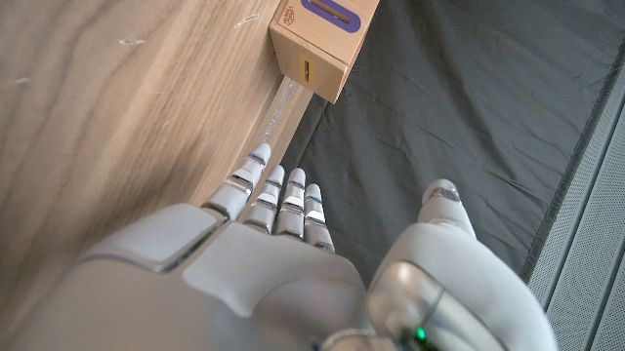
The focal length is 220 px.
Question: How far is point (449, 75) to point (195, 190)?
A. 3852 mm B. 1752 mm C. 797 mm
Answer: C

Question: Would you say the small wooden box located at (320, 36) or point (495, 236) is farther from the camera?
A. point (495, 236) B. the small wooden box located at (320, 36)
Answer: A

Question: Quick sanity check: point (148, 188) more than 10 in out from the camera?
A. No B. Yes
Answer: A

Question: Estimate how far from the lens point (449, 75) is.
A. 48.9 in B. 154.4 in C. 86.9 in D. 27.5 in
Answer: D

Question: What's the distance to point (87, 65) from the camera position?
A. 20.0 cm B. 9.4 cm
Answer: B

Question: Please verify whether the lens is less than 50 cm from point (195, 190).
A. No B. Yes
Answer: B

